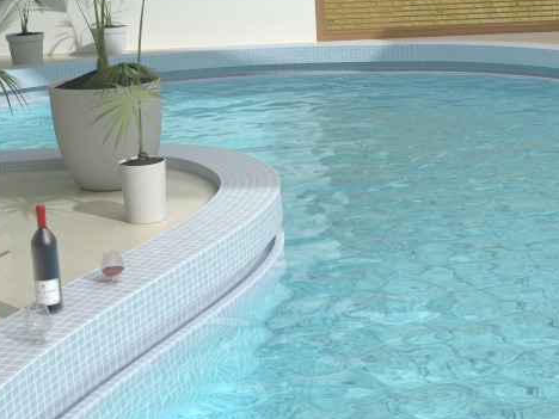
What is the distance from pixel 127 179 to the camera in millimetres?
5782

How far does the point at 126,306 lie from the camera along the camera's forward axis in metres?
4.52

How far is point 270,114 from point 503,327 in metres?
5.67

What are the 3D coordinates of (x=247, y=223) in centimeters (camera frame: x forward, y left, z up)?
(547, 16, -7)

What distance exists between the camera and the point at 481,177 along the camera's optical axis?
738 cm

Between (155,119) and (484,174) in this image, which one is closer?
(155,119)

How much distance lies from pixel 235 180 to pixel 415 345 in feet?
6.59

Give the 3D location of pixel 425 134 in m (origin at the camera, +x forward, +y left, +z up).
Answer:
(8.87, -1.23, 0.63)

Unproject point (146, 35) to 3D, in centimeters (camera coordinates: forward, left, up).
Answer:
(1319, 163, 215)

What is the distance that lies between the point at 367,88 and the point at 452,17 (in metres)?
9.99

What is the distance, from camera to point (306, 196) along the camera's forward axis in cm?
717

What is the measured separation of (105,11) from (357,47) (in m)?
3.17

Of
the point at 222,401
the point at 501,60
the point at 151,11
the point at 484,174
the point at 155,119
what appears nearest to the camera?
the point at 222,401

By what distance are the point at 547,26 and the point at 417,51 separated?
2194 mm

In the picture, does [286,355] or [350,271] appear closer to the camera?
[286,355]

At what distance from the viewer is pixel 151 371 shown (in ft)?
15.1

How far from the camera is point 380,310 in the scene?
5.08 metres

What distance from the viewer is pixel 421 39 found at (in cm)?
1310

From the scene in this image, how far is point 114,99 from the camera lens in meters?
5.43

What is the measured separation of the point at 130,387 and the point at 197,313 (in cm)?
81

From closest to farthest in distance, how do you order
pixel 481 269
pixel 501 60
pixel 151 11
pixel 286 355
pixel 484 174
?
1. pixel 286 355
2. pixel 481 269
3. pixel 484 174
4. pixel 501 60
5. pixel 151 11

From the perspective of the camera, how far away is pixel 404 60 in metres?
12.2

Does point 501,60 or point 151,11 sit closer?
point 501,60
